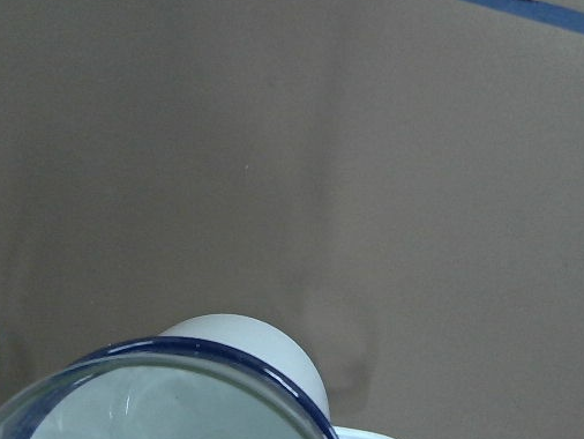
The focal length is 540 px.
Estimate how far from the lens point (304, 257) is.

24.9 cm.

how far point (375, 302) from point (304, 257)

3.9 cm.

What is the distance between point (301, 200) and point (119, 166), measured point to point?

8.7 cm.

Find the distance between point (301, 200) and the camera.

25.0 cm.

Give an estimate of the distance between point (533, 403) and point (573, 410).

1.8 cm.

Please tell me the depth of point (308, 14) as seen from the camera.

25.3 cm.

